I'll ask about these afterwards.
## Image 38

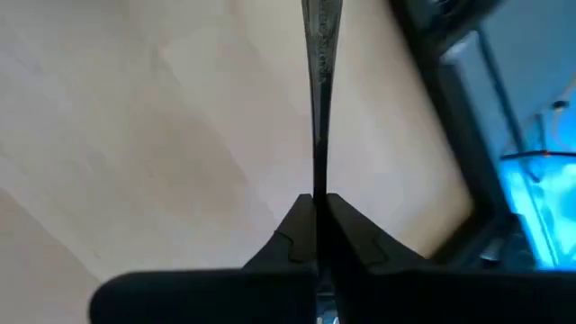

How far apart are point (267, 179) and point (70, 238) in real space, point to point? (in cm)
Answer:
The straight-line distance between point (267, 179) and point (70, 238) is 11 cm.
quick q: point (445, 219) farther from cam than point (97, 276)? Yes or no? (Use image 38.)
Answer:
Yes
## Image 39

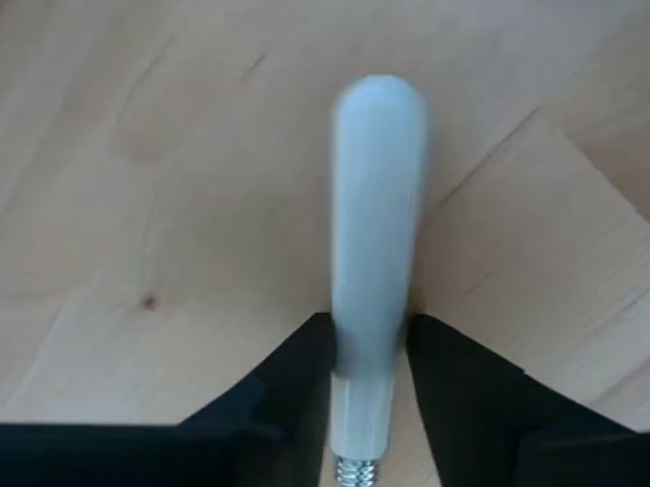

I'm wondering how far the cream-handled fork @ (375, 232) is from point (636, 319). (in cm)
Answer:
distance from point (636, 319) to the cream-handled fork @ (375, 232) is roughly 6 cm
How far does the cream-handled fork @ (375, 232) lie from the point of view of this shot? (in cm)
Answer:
Along the camera's viewing axis, the cream-handled fork @ (375, 232) is 10 cm out.
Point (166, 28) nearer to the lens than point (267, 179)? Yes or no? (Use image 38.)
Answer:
Yes
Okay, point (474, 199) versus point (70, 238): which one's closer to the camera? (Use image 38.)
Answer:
Of point (474, 199) and point (70, 238), the camera is closer to point (70, 238).
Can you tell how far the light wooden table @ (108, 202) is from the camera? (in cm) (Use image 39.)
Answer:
From the lens, the light wooden table @ (108, 202) is about 11 cm away.
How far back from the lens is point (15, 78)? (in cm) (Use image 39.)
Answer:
Seen from the camera, point (15, 78) lies at a depth of 11 cm.
